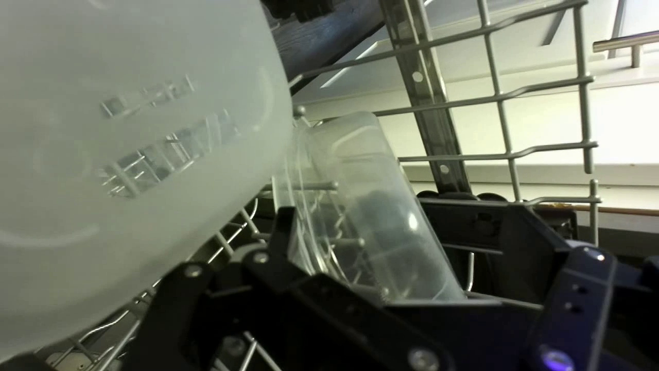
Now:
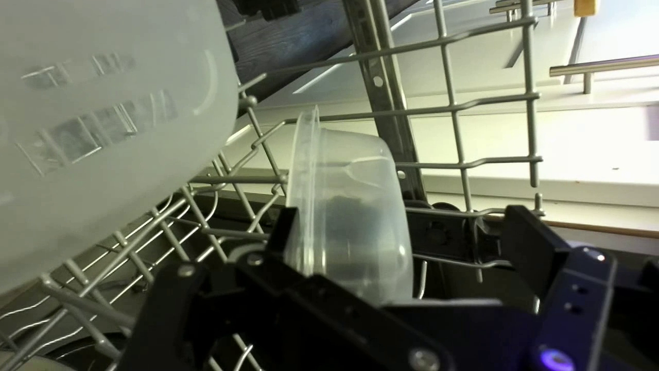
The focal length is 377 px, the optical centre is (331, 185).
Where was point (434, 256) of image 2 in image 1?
[481, 247]
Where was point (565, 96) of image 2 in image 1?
[612, 71]
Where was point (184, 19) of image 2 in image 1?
[238, 39]
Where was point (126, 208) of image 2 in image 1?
[203, 231]
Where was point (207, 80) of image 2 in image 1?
[261, 96]
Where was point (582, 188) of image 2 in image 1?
[638, 169]
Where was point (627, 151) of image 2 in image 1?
out of view
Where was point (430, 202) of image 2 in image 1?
[475, 193]
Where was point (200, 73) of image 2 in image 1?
[255, 90]
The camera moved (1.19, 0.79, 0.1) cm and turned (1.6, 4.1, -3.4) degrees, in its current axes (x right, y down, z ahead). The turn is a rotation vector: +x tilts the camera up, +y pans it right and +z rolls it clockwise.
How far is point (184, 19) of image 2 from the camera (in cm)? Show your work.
Match in image 1: (238, 39)
Lens distortion: small
With the camera's turn undone = (238, 39) rotated by (-1.6, -4.1, 3.4) degrees = (219, 42)
Parallax in x = 219 − 184 = 35 px
Pixels from centre = 219 − 331 = -112 px
Depth = (focal length × move right − pixels from centre × move ahead) / parallax = (377 × 1.19 − (-112) × 0.1) / 35 = (448.63 − (-11.2)) / 35 = 459.83 / 35 = 13.1 cm
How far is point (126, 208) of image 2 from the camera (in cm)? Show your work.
Match in image 1: (203, 231)
Lens distortion: small
With the camera's turn undone = (203, 231) rotated by (-1.6, -4.1, 3.4) degrees = (169, 234)
Parallax in x = 169 − 126 = 43 px
Pixels from centre = 169 − 331 = -162 px
Depth = (focal length × move right − pixels from centre × move ahead) / parallax = (377 × 1.19 − (-162) × 0.1) / 43 = (448.63 − (-16.2)) / 43 = 464.83 / 43 = 10.8 cm
